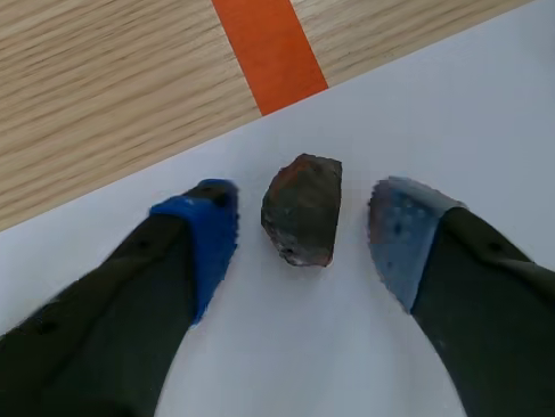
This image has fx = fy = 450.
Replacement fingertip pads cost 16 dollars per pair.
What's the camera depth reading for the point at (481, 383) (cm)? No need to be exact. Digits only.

9

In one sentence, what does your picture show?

It shows a dark, angular stone on a white surface between two blue-tipped gripper fingers, with light wood and an orange strip behind it.

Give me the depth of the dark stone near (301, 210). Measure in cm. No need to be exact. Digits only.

11

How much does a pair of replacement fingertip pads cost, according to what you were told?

16 dollars

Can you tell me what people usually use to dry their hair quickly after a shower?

A hair dryer

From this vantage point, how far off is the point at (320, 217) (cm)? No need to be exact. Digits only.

11

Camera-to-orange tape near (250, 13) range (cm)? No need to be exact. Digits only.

12

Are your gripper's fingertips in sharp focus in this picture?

No, they look blurry.

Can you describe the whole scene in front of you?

A small, dark, rough stone sits on a white sheet between my two gripper fingers, which have blue tips. The sheet lies on a light wood-grain surface, and an orange strip runs up to its edge.

